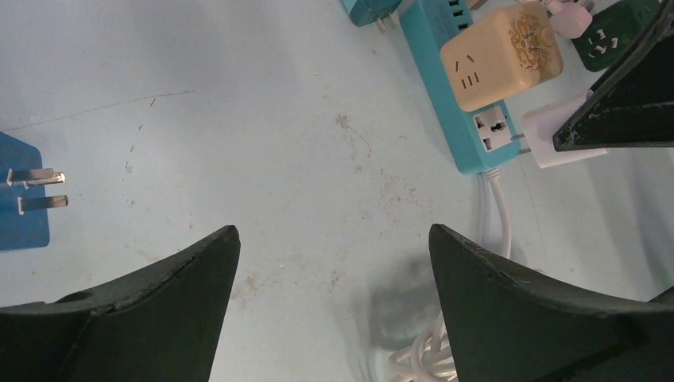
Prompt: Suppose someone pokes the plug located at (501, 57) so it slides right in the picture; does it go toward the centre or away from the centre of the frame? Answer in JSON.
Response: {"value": "away from the centre"}

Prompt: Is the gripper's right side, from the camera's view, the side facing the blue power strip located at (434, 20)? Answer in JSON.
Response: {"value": "yes"}

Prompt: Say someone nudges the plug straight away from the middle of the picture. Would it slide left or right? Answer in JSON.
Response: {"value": "right"}

